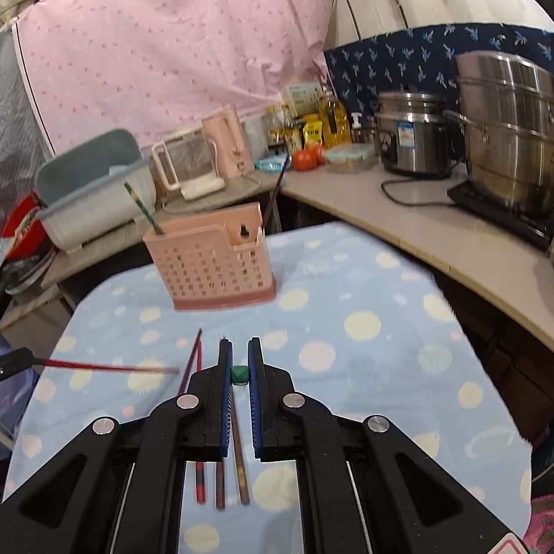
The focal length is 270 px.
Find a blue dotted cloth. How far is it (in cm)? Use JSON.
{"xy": [364, 331], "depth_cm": 33.8}
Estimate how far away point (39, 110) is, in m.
0.666
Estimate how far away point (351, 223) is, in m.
0.596
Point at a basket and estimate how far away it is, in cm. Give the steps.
Pixel: (208, 266)
Edges: (200, 215), (219, 308)
Size in the image = √((219 - 200)² + (308 - 215)²) = 95 px
Actual size ≈ 16.2 cm
Distance = focal length × actual size / size in the image = 270 × 16.2 / 95 = 46.0 cm
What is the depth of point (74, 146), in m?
0.709
